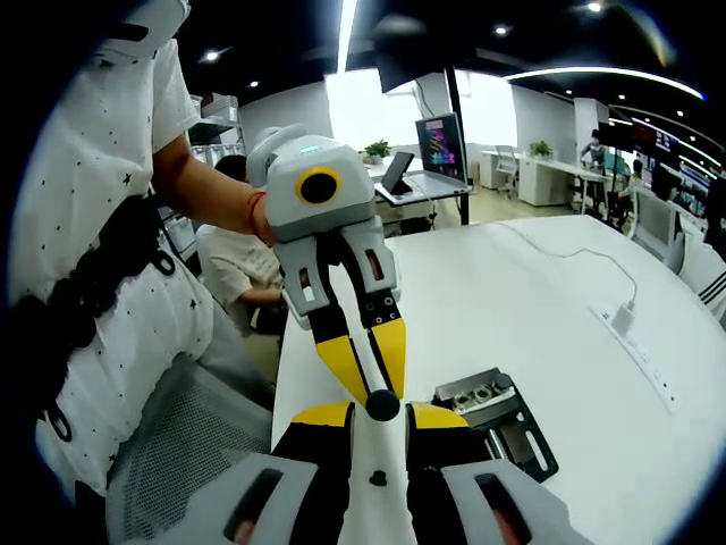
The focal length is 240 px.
Q1. I'm trying to tell which is farther from the camera, the spot at <397, 142> or the spot at <477, 273>.
A1. spot at <397, 142>

Q2. How much is the distance from the spot at <508, 206> to the spot at <477, 273>? Answer in centimeters. A rough figure will do.
A2. 312

Q3. The spot at <477, 257> and the spot at <216, 376>: which one is nearer to the camera?
A3. spot at <216, 376>

